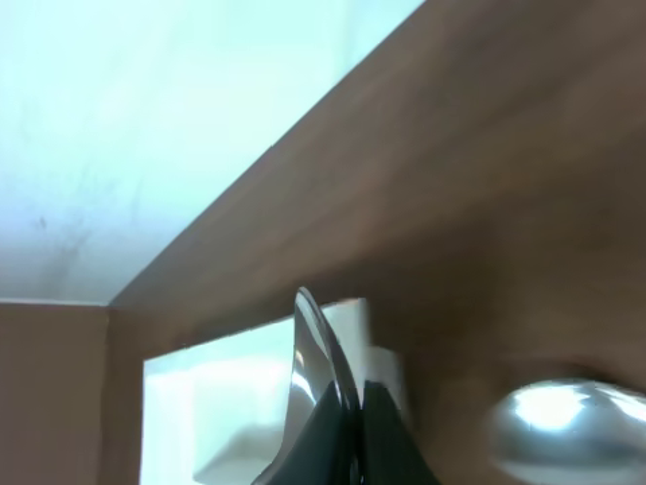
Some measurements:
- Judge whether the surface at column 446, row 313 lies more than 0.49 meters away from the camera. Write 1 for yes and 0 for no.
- 0
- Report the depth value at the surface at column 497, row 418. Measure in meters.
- About 0.189 meters from the camera.
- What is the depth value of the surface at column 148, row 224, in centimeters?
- 62.1 centimeters, roughly.
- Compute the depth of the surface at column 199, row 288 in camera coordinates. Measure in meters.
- Maybe 0.564 meters.
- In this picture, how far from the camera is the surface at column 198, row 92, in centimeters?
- Approximately 35.8 centimeters.
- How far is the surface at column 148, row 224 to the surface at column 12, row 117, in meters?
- About 0.253 meters apart.
